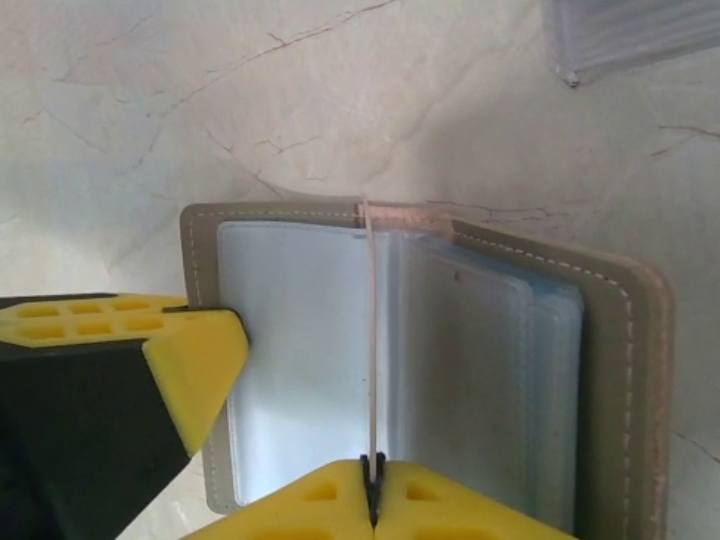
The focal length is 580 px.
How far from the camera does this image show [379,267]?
15.0 cm

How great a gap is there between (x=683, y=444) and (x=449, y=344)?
0.052 m

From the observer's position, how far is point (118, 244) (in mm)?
246

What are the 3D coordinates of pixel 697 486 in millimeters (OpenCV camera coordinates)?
(65, 42, 109)

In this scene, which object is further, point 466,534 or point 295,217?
point 295,217

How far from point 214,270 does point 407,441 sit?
9.2 centimetres

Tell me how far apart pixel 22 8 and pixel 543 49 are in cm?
26.0

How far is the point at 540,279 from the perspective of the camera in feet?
0.390

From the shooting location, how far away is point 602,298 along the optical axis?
11.0cm

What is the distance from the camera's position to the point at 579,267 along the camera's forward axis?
0.113 metres

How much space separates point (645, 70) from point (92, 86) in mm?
214

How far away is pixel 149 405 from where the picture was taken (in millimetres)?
141

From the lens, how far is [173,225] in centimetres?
21.5

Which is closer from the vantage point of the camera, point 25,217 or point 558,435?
point 558,435

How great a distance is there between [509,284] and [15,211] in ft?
0.974

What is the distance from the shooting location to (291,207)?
0.550 feet

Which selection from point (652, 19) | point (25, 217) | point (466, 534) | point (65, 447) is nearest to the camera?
point (466, 534)

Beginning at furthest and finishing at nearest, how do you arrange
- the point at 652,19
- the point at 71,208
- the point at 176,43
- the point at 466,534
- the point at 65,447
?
the point at 71,208 > the point at 176,43 > the point at 65,447 > the point at 652,19 > the point at 466,534

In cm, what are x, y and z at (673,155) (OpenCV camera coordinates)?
(5.6, -2.1, 10.3)

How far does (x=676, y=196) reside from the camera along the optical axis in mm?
104

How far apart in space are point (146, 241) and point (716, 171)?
7.70 inches

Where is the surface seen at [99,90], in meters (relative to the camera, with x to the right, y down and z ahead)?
(-0.105, -0.073, 0.235)

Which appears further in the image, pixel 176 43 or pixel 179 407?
pixel 176 43
